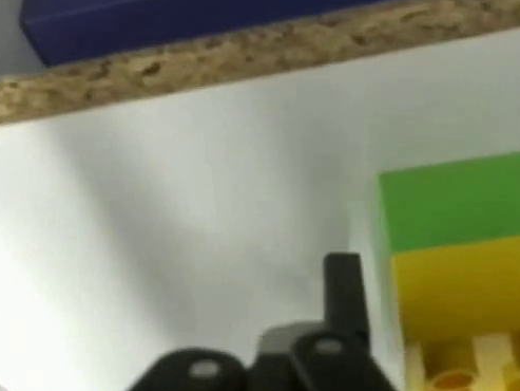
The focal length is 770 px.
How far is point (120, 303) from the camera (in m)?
0.180
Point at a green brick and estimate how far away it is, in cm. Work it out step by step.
Location: (468, 201)
Opposite edges: (462, 160), (473, 241)
Size in the image = sqrt((473 - 462)**2 + (241 - 160)**2) = 82 px
Physical size ~ 1.7 cm
Depth = focal length * physical size / size in the image = 770 * 1.7 / 82 = 16.0 cm
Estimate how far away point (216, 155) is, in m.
0.144
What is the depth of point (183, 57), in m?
0.134
